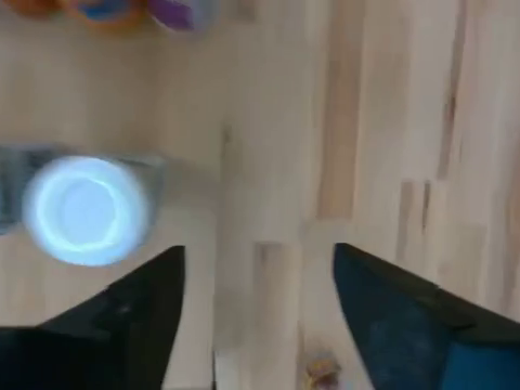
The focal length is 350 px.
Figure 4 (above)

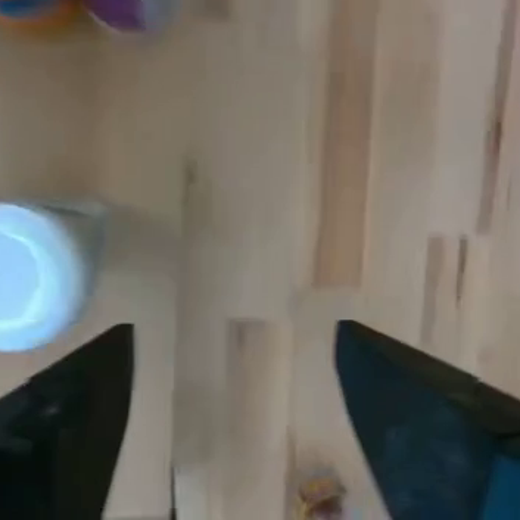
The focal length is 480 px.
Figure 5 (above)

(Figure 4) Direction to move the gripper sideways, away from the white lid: right.
